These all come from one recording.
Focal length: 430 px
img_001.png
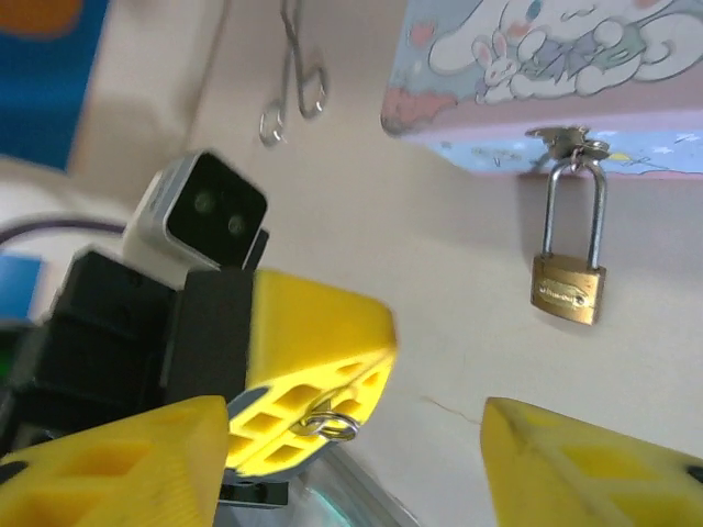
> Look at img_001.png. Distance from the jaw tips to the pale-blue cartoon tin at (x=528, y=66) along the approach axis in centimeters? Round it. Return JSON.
{"answer_cm": 11}
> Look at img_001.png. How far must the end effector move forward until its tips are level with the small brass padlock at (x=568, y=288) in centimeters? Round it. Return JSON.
{"answer_cm": 10}
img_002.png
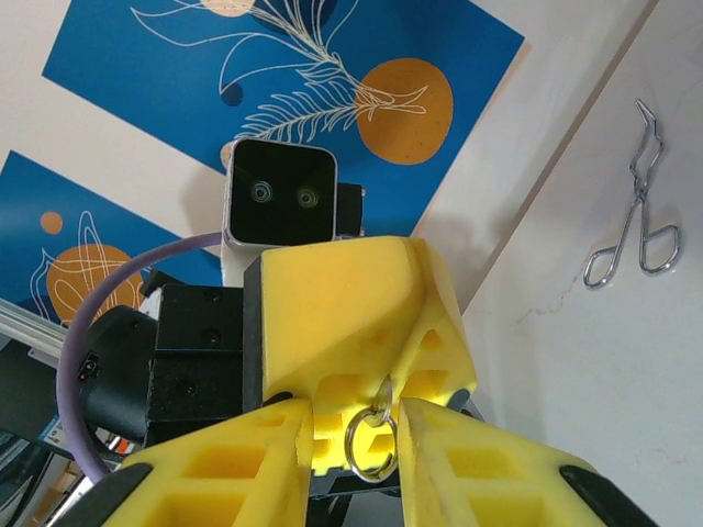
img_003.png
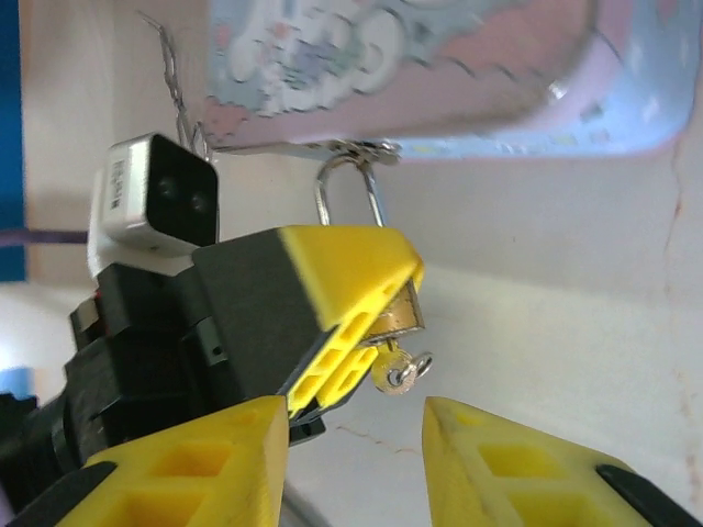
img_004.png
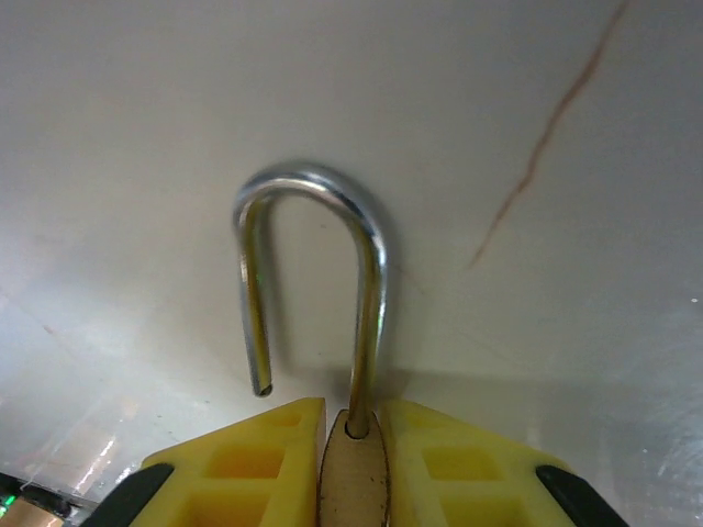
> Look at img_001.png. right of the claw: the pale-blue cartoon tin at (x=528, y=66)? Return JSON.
{"answer": true}
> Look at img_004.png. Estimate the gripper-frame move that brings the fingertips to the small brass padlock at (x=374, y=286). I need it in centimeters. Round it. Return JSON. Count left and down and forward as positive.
{"left_cm": 0, "down_cm": -4, "forward_cm": -1}
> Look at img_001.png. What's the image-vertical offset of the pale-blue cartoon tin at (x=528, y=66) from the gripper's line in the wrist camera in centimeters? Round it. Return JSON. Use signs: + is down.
{"down_cm": -7}
